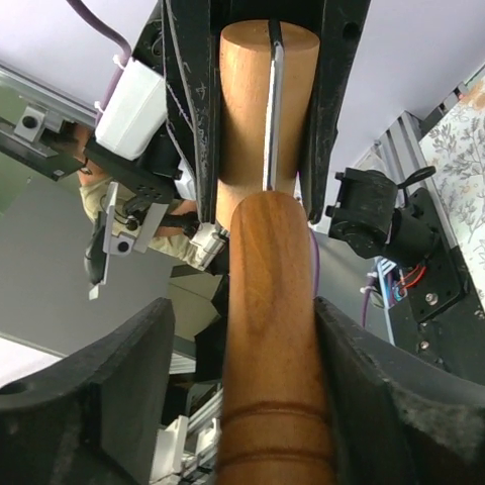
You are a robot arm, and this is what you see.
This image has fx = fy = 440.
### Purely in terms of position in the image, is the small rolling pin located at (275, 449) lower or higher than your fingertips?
Lower.

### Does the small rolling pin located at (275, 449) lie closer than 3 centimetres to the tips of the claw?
No.

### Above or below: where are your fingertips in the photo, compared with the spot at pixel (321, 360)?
Above.

